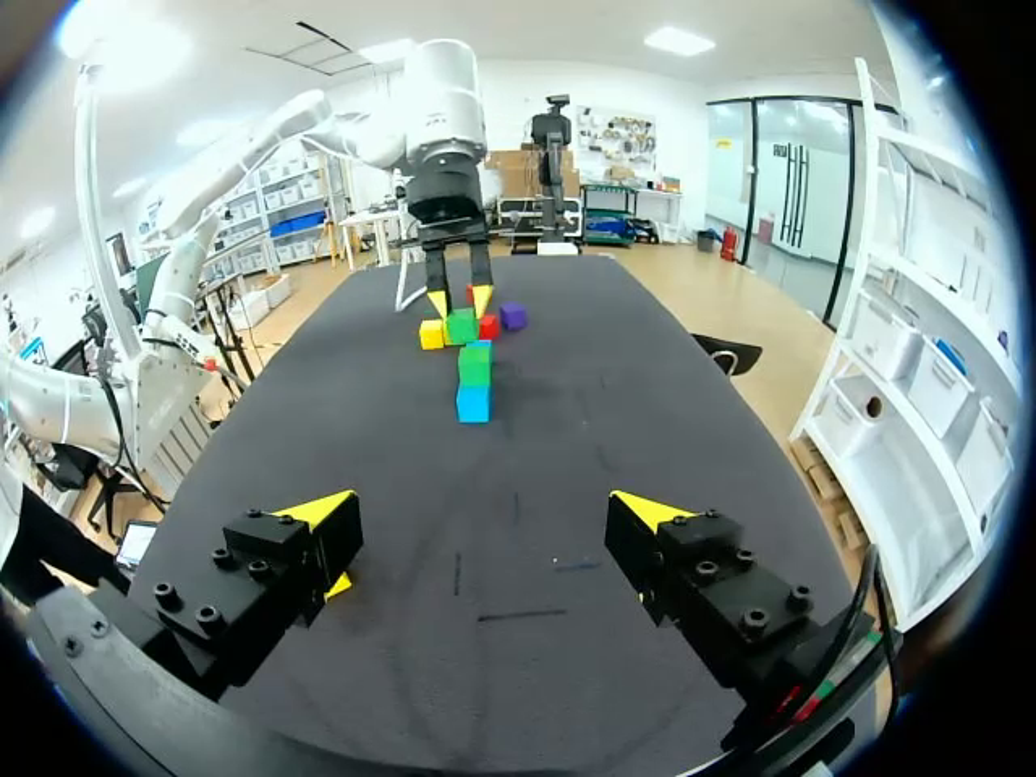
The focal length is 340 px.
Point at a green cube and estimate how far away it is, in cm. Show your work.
Location: (476, 356)
Edges: (475, 343), (475, 386)
Apparent size = 386 - 343 = 43 px
Physical size ~ 4.3 cm
Distance = focal length * physical size / apparent size = 340 * 4.3 / 43 = 34.0 cm
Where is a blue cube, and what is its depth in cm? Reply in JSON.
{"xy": [473, 397], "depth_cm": 33.7}
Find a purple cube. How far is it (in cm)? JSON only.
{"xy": [512, 314], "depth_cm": 49.7}
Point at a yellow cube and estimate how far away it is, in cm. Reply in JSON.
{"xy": [433, 340], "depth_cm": 46.9}
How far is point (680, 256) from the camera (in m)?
3.541
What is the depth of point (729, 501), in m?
0.240
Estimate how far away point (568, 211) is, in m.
3.614
